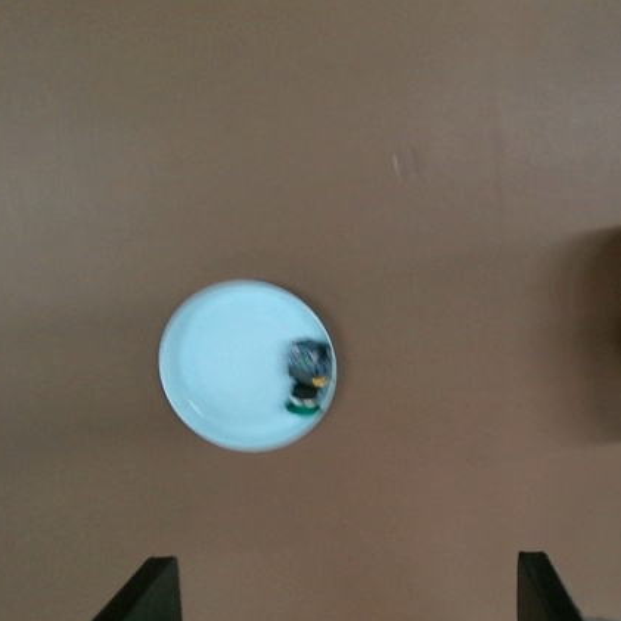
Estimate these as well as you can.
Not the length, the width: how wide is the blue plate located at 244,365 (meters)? 0.187
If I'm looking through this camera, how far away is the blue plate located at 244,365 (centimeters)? 62.6
